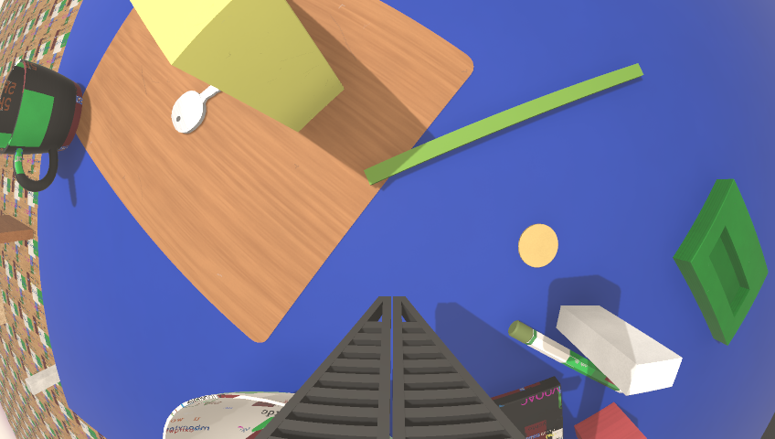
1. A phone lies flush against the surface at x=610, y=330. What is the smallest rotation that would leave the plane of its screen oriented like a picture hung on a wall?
0 degrees.
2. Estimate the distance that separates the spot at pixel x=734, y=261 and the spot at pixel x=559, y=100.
19.8 cm.
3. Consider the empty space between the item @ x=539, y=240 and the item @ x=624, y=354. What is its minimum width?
2.9 cm.
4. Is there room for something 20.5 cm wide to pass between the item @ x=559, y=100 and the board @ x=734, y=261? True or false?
False.
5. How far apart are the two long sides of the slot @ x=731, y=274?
2.9 cm.
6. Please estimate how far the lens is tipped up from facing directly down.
6 degrees.
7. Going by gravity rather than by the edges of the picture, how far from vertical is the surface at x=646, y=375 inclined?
90 degrees.
